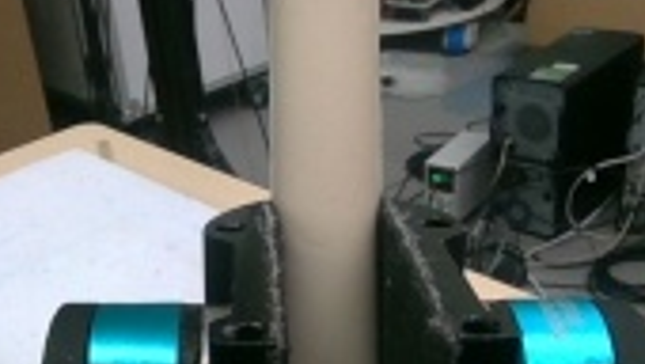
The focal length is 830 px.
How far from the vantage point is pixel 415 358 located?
0.088 m

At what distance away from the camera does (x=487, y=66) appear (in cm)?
297.0

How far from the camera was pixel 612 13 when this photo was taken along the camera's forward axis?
2.599m

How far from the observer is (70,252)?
25.26 inches

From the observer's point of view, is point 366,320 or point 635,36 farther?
point 635,36

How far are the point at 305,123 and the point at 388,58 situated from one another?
3065 mm

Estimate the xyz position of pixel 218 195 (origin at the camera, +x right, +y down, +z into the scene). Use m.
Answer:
(-0.095, 0.013, 0.737)

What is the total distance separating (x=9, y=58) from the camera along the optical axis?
7.011ft

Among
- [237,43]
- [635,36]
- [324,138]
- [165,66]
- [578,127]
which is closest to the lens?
[324,138]

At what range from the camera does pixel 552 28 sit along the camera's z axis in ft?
9.089

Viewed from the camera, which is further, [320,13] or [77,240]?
[77,240]

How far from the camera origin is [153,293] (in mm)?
577

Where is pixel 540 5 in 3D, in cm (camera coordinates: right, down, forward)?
(69.2, -56.3, 278.7)

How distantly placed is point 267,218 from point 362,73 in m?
0.022

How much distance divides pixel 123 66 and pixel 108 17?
0.382ft

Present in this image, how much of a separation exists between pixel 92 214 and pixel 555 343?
0.660 meters

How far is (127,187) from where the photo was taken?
0.744 m

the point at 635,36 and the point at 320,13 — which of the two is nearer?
the point at 320,13

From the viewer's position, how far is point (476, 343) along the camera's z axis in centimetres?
7.5

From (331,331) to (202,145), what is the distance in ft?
5.471

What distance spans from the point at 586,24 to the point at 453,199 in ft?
3.442

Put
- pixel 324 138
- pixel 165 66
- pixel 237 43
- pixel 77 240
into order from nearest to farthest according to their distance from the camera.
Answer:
pixel 324 138
pixel 77 240
pixel 165 66
pixel 237 43

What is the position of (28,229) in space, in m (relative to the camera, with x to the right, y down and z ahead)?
(-0.253, 0.040, 0.684)
